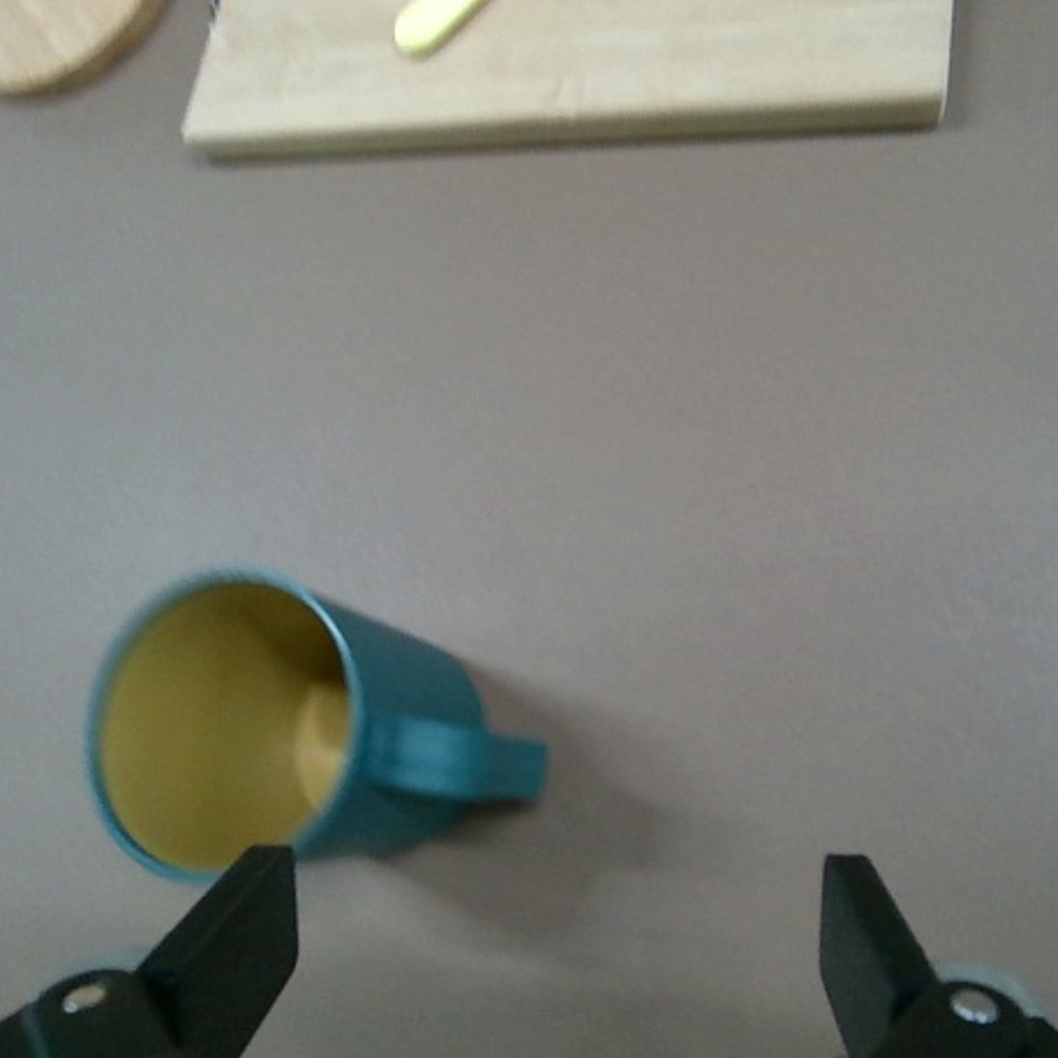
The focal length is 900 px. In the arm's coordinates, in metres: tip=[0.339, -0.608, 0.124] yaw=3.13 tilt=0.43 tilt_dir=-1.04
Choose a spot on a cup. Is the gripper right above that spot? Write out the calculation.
Cup: pixel (264, 714)
Going straight down, the gripper lands at: (681, 866)
Offset right in the image ≈ -0.135 m
Offset up in the image ≈ 0.050 m
Image right, in the arm's axes = (cos(yaw), sin(yaw)) = (cos(3.13), sin(3.13)) = (-1.000, 0.012)
Image up, in the arm's axes = (-sin(yaw), cos(yaw)) = (-0.012, -1.000)
Move = offset right × image right + offset up × image up = -0.135 × (-1.000, 0.012) + 0.050 × (-0.012, -1.000) = (0.134, -0.052) m
Target = tip + move = (0.339, -0.608) + (0.134, -0.052) = (0.473, -0.660) m
Distance to move = √(0.134² + (-0.052)²) = 0.144 m
Lined up (within 0.02 m)? 0.144 ≥ 0.02, so no
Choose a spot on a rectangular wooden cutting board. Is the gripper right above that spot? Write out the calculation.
Rectangular wooden cutting board: pixel (299, 75)
Going straight down, the gripper lands at: (681, 866)
Offset right in the image ≈ -0.156 m
Offset up in the image ≈ 0.333 m
Image right, in the arm's axes = (cos(yaw), sin(yaw)) = (cos(3.13), sin(3.13)) = (-1.000, 0.012)
Image up, in the arm's axes = (-sin(yaw), cos(yaw)) = (-0.012, -1.000)
Move = offset right × image right + offset up × image up = -0.156 × (-1.000, 0.012) + 0.333 × (-0.012, -1.000) = (0.152, -0.335) m
Target = tip + move = (0.339, -0.608) + (0.152, -0.335) = (0.491, -0.943) m
Distance to move = √(0.152² + (-0.335)²) = 0.368 m
Lined up (within 0.02 m)? 0.368 ≥ 0.02, so no
